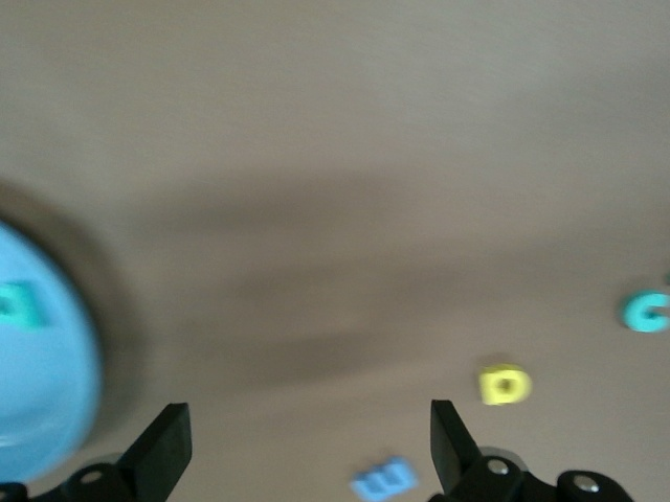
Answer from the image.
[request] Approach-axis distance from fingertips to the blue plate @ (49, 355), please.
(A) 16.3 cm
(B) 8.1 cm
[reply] (B) 8.1 cm
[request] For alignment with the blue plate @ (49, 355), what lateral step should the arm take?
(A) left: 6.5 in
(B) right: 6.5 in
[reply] (A) left: 6.5 in
